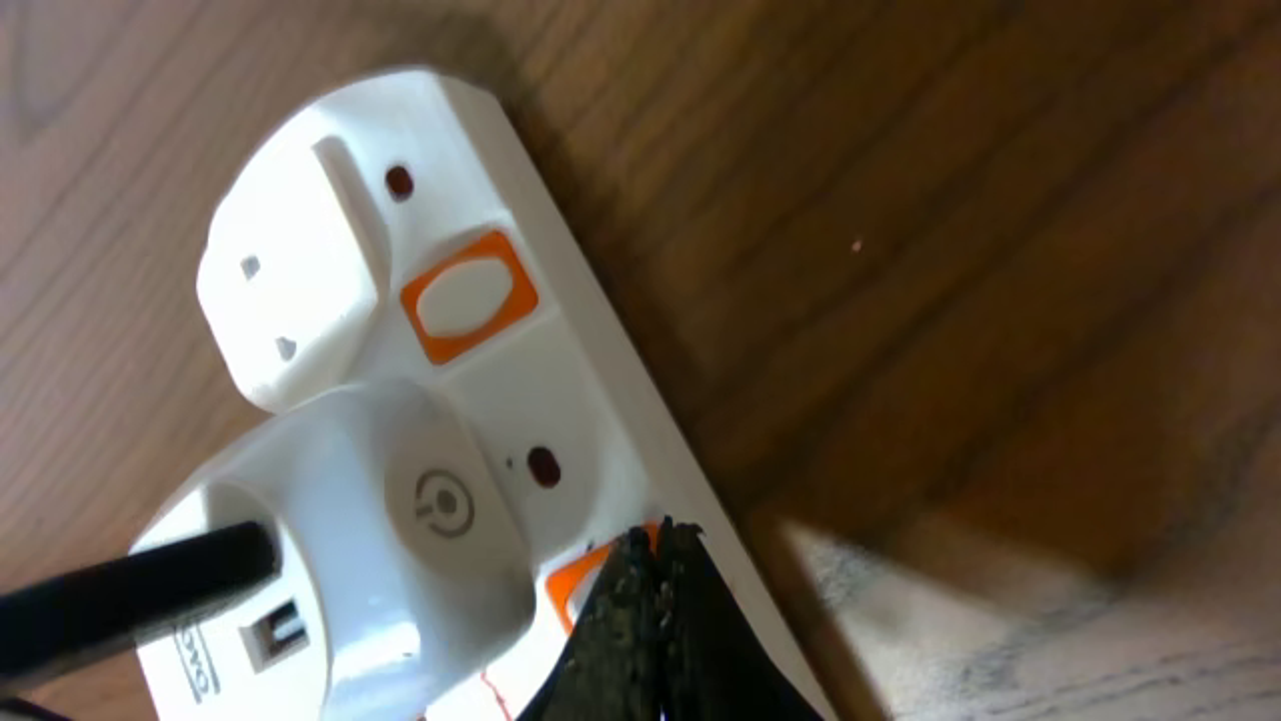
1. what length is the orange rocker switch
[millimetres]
22 mm.
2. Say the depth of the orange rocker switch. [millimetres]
108 mm.
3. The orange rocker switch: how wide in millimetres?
15 mm.
